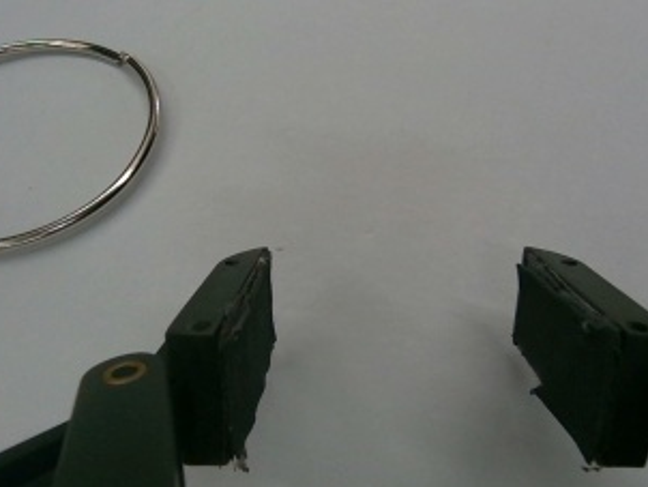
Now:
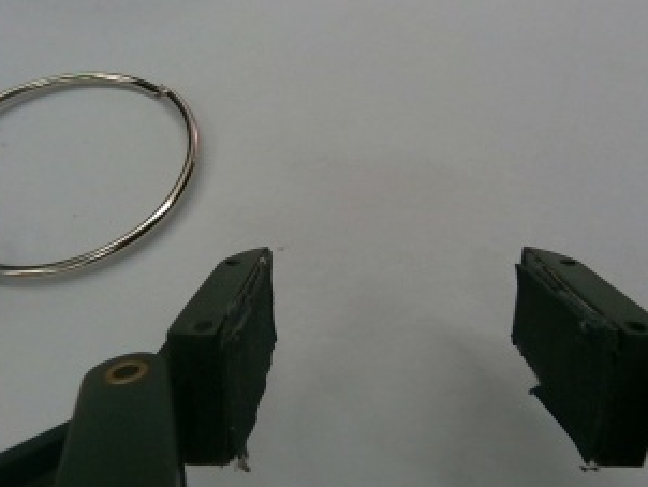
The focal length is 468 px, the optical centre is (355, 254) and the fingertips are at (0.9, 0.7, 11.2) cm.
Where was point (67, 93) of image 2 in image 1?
[22, 61]
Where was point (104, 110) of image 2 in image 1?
[61, 79]
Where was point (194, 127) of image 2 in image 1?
[156, 95]
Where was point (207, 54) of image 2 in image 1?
[171, 20]
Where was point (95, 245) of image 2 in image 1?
[53, 218]
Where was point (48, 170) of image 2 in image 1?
[2, 142]
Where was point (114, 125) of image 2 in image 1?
[72, 94]
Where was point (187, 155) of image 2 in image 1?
[148, 125]
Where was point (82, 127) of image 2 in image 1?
[38, 97]
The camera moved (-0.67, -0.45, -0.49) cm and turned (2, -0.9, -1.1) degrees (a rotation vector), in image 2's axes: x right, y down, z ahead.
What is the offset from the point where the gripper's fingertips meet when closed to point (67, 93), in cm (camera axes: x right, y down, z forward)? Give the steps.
Match in image 1: (22, 61)
Lens distortion: small
Without the rotation = (22, 61) rotated by (-2, 0.9, 1.1) degrees = (41, 76)
Parallax in x = 41 − 67 = -26 px
Pixels from centre = 41 − 355 = -314 px
Depth = (focal length × move right − pixels from centre × move ahead) ÷ parallax = (468 × (-0.67) − (-314) × (-0.49)) ÷ (-26) = (-313.56 − 153.86) ÷ (-26) = -467.42 ÷ (-26) = 18.0 cm
Right of the camera ≈ -11.2 cm
Down from the camera ≈ -6.3 cm
Offset = (right, down, depth) − fingertips = (-11.2, -6.3, 18.0) − (0.9, 0.7, 11.2) = (-12.1, -7.0, 6.8) cm
Between the fingers? no
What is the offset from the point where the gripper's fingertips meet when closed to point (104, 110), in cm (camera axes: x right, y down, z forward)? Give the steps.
Match in image 1: (61, 79)
Lens distortion: small
Without the rotation = (61, 79) rotated by (-2, 0.9, 1.1) degrees = (78, 94)
Parallax in x = 78 − 104 = -26 px
Pixels from centre = 78 − 355 = -277 px
Depth = (focal length × move right − pixels from centre × move ahead) ÷ parallax = (468 × (-0.67) − (-277) × (-0.49)) ÷ (-26) = (-313.56 − 135.73) ÷ (-26) = -449.29 ÷ (-26) = 17.3 cm
Right of the camera = (x − centre x) × depth ÷ focal length = (104 − 355) × 17.3 ÷ 468 = -9.3 cm
Down from the camera = (y − centre y) × depth ÷ focal length = (110 − 254) × 17.3 ÷ 468 = -5.3 cm
Offset = (right, down, depth) − fingertips = (-9.3, -5.3, 17.3) − (0.9, 0.7, 11.2) = (-10.2, -6.0, 6.1) cm
Between the fingers? no
